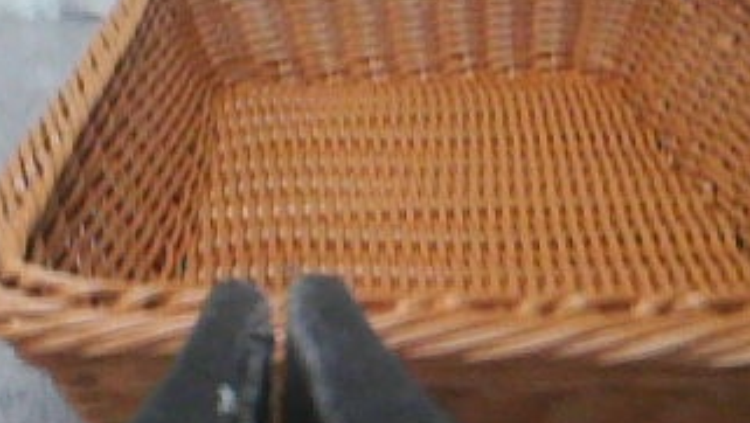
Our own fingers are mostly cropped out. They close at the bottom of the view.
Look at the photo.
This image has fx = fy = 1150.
Is the separation between the brown wicker basket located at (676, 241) and the tool tip below 200 millimetres?
No
